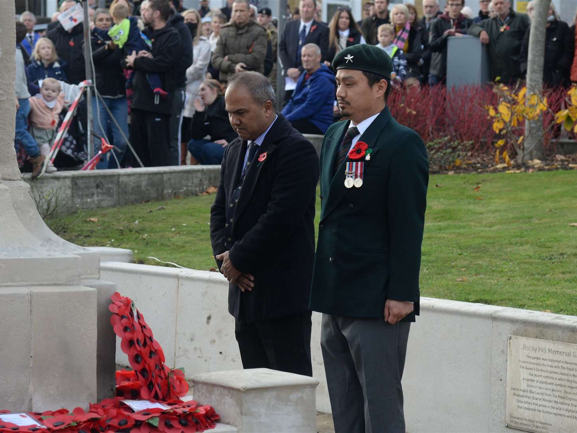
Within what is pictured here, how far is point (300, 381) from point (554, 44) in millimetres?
10448

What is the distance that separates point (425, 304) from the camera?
564 centimetres

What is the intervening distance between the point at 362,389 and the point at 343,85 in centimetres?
129

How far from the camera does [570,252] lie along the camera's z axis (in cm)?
758

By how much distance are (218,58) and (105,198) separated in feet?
10.2

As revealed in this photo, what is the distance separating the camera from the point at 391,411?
13.4 ft

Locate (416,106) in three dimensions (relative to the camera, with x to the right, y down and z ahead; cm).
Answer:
(175, -150, 1360)

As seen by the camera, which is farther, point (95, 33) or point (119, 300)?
point (95, 33)

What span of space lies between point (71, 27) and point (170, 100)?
6.77 ft

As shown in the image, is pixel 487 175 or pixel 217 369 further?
pixel 487 175

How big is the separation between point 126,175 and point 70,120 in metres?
1.09

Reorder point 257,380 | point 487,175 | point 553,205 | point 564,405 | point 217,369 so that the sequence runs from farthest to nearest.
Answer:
1. point 487,175
2. point 553,205
3. point 217,369
4. point 564,405
5. point 257,380

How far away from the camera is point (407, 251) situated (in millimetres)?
4002

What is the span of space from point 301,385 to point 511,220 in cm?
554

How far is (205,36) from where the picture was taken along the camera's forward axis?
15206 mm

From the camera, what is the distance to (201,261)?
8.21 m

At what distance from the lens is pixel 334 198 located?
4169 mm

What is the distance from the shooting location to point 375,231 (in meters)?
4.09

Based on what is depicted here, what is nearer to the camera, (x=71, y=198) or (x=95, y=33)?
(x=71, y=198)

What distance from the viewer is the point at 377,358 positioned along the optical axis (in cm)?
406

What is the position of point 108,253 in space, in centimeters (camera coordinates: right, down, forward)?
(-136, 28, 750)

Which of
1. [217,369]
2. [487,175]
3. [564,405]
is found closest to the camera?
[564,405]

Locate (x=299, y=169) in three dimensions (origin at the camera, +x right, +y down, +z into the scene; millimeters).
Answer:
(54, -223, 4750)
